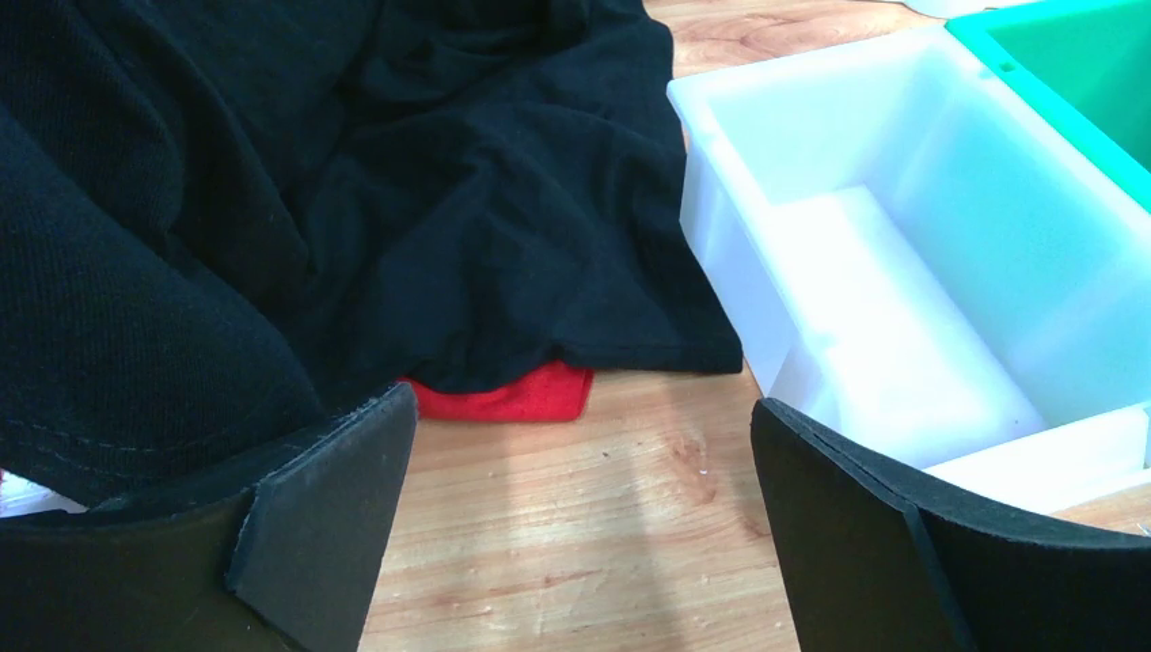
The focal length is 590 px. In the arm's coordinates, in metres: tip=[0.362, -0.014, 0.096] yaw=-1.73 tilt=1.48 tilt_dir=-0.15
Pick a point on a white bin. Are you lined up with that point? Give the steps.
White bin: at (920, 245)
Going straight down, the gripper lands at: (600, 511)
Gap right in the image ≈ 0.149 m
Gap up in the image ≈ 0.120 m
Image right, in the arm's axes = (cos(yaw), sin(yaw)) = (cos(-1.73), sin(-1.73)) = (-0.159, -0.987)
Image up, in the arm's axes = (-sin(yaw), cos(yaw)) = (0.987, -0.159)
Move = gap right · image right + gap up · image up = 0.149 · (-0.159, -0.987) + 0.120 · (0.987, -0.159) = (0.095, -0.166) m
Goal = tip + move = (0.362, -0.014) + (0.095, -0.166) = (0.457, -0.180) m
Length of the move = √(0.095² + (-0.166)²) = 0.191 m
Lined up (within 0.02 m)? 0.191 ≥ 0.02, so no
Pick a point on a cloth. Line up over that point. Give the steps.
Cloth: at (341, 190)
Going straight down, the gripper lands at: (600, 511)
Gap right in the image ≈ -0.119 m
Gap up in the image ≈ 0.136 m
Image right, in the arm's axes = (cos(yaw), sin(yaw)) = (cos(-1.73), sin(-1.73)) = (-0.159, -0.987)
Image up, in the arm's axes = (-sin(yaw), cos(yaw)) = (0.987, -0.159)
Move = gap right · image right + gap up · image up = -0.119 · (-0.159, -0.987) + 0.136 · (0.987, -0.159) = (0.153, 0.096) m
Goal = tip + move = (0.362, -0.014) + (0.153, 0.096) = (0.515, 0.082) m
Length of the move = √(0.153² + 0.096²) = 0.181 m
Already lined up (within 0.02 m)? 0.181 ≥ 0.02, so no
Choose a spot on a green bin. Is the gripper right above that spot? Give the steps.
Green bin: at (1064, 48)
Going straight down, the gripper lands at: (600, 511)
Gap right in the image ≈ 0.198 m
Gap up in the image ≈ 0.171 m
Image right, in the arm's axes = (cos(yaw), sin(yaw)) = (cos(-1.73), sin(-1.73)) = (-0.159, -0.987)
Image up, in the arm's axes = (-sin(yaw), cos(yaw)) = (0.987, -0.159)
Move = gap right · image right + gap up · image up = 0.198 · (-0.159, -0.987) + 0.171 · (0.987, -0.159) = (0.137, -0.223) m
Goal = tip + move = (0.362, -0.014) + (0.137, -0.223) = (0.499, -0.237) m
Length of the move = √(0.137² + (-0.223)²) = 0.262 m
Lined up (within 0.02 m)? 0.262 ≥ 0.02, so no
